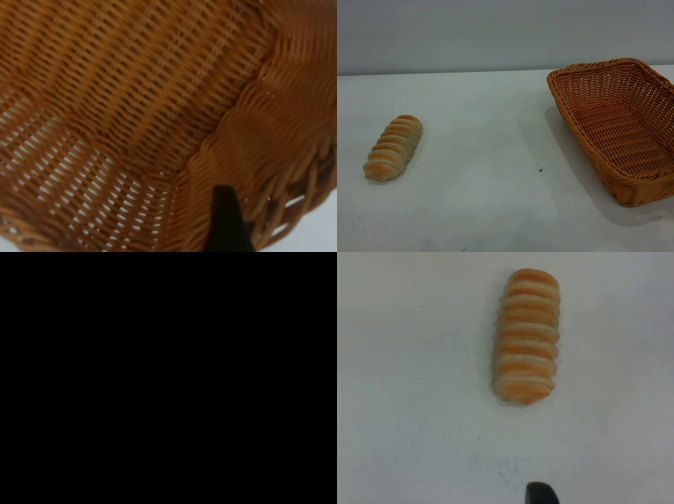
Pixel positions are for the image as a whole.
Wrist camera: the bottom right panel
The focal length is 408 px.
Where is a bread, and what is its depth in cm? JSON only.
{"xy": [527, 336], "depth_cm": 40.8}
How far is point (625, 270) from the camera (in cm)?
48.7
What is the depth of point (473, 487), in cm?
39.5
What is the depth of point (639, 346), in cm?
46.1
